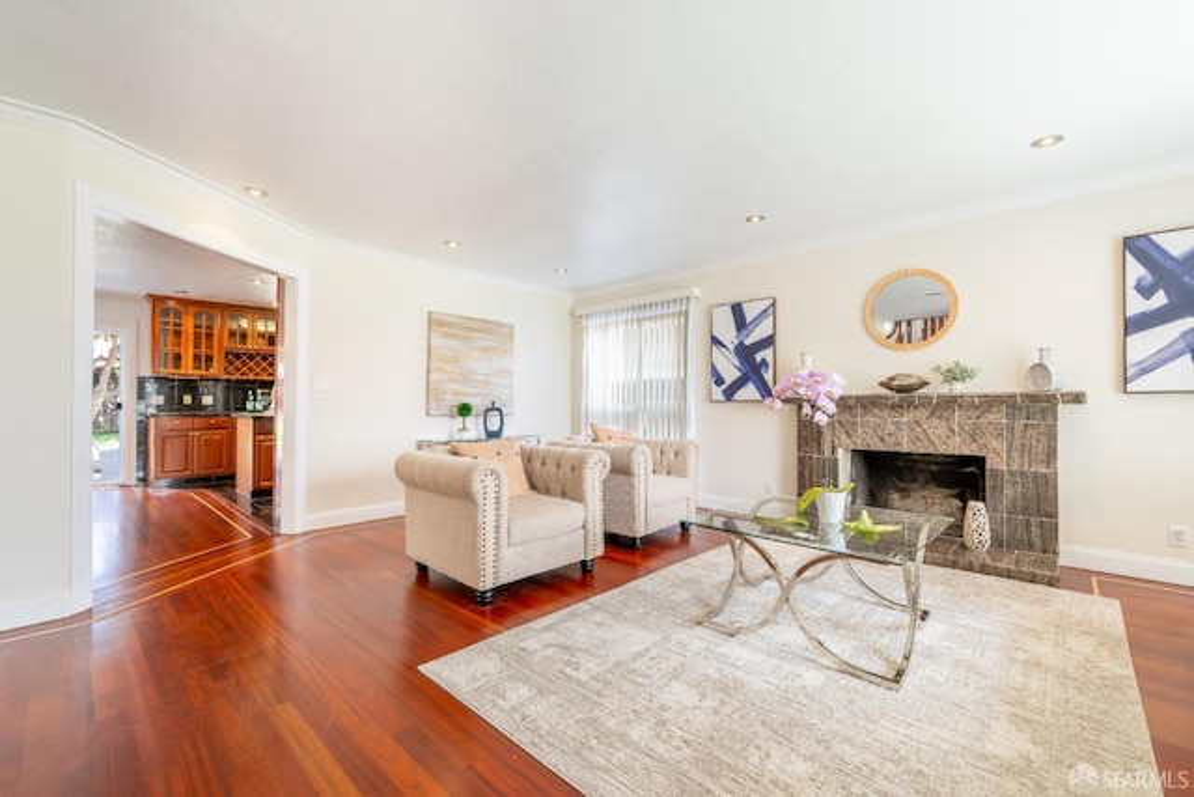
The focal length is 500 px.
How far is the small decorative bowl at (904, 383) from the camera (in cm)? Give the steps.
Endpoints: (878, 384), (930, 384)
Real size ~ 38.6 cm
Apparent size = 930 - 878 = 52 px
Distance from the camera = focal length * real size / apparent size = 500 * 38.6 / 52 = 371.2 cm
